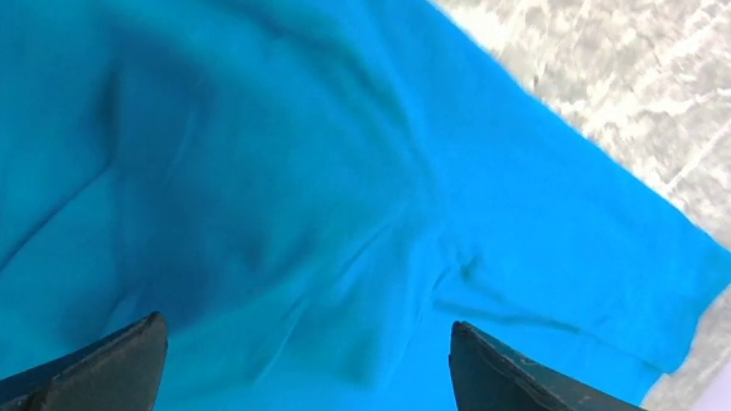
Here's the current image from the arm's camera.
Ignoring sideways offset, the teal cloth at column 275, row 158 is ahead of the fingertips along the approach axis by 8.2 cm.
Measured left/right from the fingertips, the teal cloth sits 1.6 cm left.
